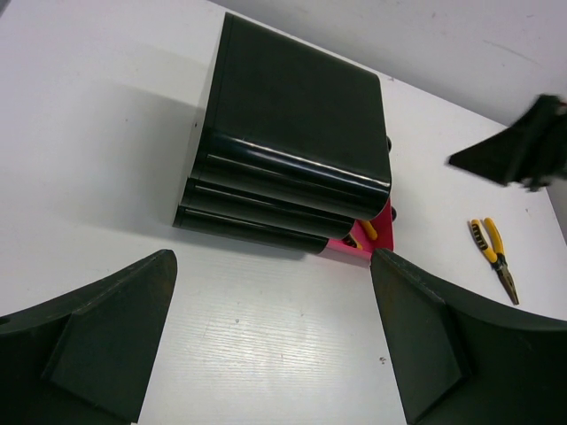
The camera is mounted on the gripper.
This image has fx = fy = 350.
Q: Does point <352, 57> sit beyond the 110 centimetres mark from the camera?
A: No.
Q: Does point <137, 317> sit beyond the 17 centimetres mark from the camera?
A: No.
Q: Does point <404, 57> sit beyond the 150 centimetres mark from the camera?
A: No.
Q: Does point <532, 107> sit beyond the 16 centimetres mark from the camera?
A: Yes.
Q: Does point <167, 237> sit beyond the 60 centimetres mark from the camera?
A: No.
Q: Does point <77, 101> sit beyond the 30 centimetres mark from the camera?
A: Yes.
